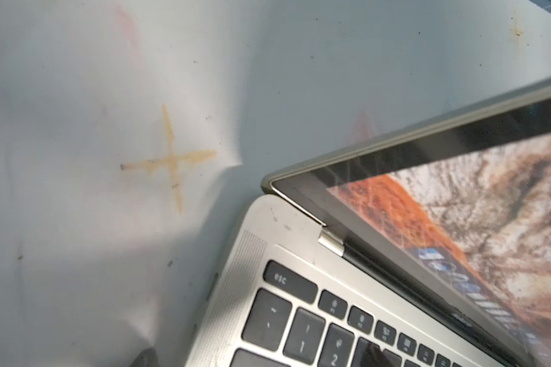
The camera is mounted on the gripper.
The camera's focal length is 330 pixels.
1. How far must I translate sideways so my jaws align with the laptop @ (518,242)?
7.9 cm to the right
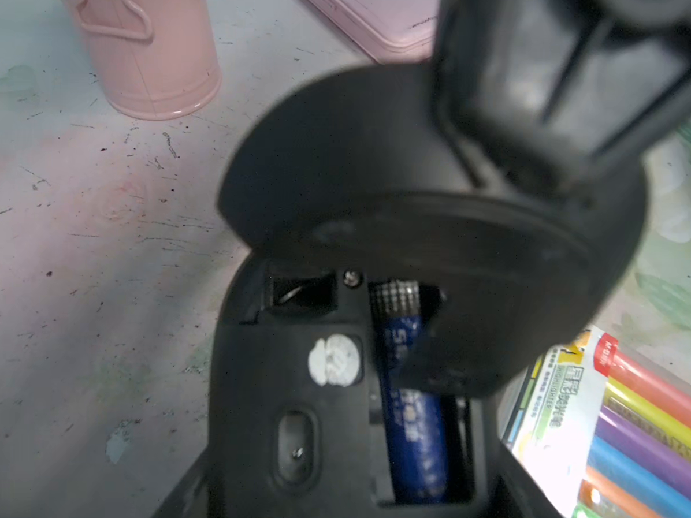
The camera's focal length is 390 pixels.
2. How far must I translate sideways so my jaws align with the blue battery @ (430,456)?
1.3 cm to the right
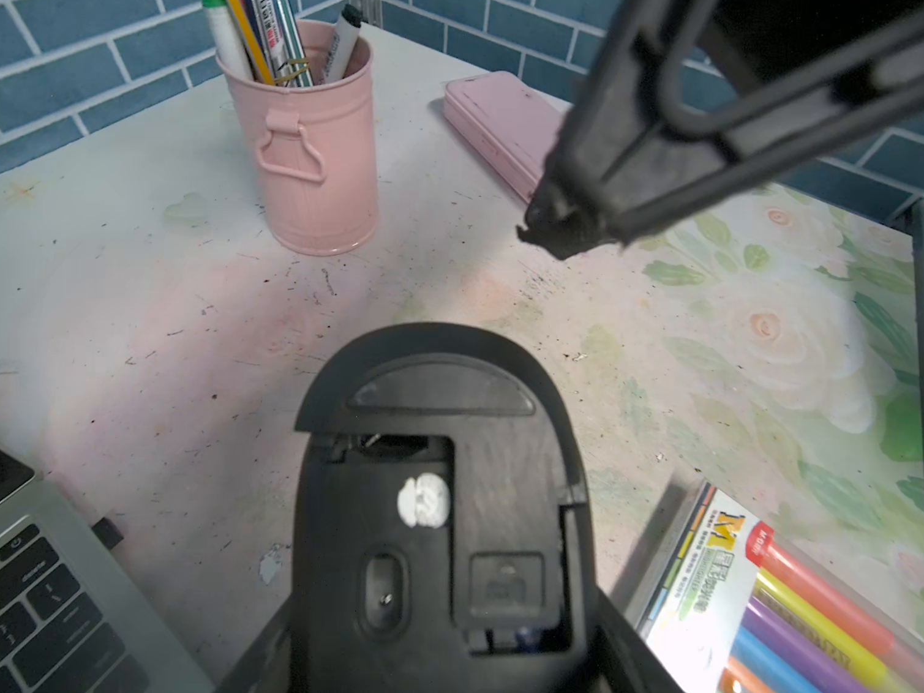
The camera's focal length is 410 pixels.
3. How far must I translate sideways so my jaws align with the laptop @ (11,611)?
19.5 cm to the left
